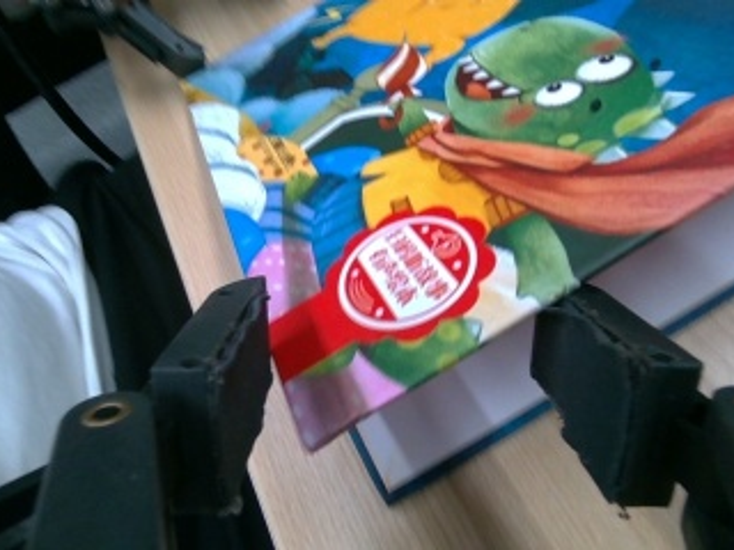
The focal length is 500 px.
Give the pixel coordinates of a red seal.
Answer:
(409,276)

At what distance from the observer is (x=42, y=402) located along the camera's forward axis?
0.746 ft

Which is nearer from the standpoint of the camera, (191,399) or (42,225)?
(191,399)

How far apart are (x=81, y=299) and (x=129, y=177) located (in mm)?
110

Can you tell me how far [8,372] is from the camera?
0.741ft

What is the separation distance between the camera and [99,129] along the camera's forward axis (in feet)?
4.083

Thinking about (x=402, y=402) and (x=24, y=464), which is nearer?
(x=402, y=402)

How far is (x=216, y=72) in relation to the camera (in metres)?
0.212

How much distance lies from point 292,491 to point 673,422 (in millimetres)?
106

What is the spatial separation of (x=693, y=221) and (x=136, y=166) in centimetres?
33.2

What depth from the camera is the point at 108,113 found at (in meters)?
1.267

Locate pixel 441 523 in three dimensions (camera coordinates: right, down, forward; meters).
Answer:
(0.019, 0.064, 0.128)

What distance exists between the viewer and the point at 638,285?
5.74 inches

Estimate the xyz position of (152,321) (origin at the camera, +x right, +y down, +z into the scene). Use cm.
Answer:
(-12.2, 2.7, 28.2)

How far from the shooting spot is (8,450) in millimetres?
206

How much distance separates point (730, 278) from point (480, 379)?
0.075 m

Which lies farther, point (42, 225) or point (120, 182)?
point (120, 182)

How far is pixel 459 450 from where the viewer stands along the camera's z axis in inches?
5.35
